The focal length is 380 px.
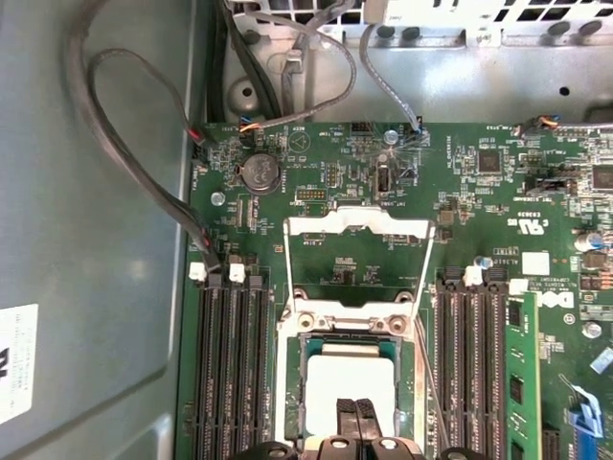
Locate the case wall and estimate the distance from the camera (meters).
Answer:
[97, 287], 0.137 meters

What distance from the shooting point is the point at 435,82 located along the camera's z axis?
22.4cm

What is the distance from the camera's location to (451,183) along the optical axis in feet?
0.664

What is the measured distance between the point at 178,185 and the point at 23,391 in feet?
0.401

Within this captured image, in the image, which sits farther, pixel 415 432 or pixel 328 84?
pixel 328 84

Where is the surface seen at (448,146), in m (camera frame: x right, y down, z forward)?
(0.076, -0.047, 0.205)

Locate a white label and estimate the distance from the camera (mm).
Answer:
[16, 362], 102 mm

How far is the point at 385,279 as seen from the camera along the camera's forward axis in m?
0.200

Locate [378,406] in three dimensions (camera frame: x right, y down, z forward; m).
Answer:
(0.035, 0.084, 0.183)

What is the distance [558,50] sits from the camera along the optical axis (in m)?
0.220

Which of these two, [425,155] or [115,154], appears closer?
[115,154]

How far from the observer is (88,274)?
0.432 ft

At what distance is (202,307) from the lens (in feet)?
0.657

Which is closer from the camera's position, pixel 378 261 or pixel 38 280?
pixel 38 280

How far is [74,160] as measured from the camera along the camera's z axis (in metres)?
0.123

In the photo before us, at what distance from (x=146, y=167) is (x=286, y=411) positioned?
0.139 metres

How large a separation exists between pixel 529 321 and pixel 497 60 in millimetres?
152

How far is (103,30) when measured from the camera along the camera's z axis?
13.5 cm

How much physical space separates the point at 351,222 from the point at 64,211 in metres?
0.101
